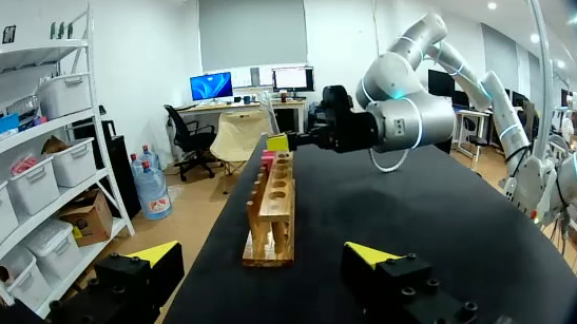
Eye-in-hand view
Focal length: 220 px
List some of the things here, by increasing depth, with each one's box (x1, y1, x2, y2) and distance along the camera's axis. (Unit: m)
1. wooden test tube rack: [243, 152, 295, 267], 0.268 m
2. cardboard box: [58, 189, 113, 246], 1.058 m
3. large blue water bottle: [132, 160, 172, 220], 1.606 m
4. beige chair: [210, 111, 271, 194], 2.109 m
5. black office chair: [164, 104, 217, 182], 2.241 m
6. white desk: [178, 99, 306, 133], 2.375 m
7. computer monitor: [272, 66, 314, 92], 2.726 m
8. computer monitor: [190, 72, 233, 101], 2.877 m

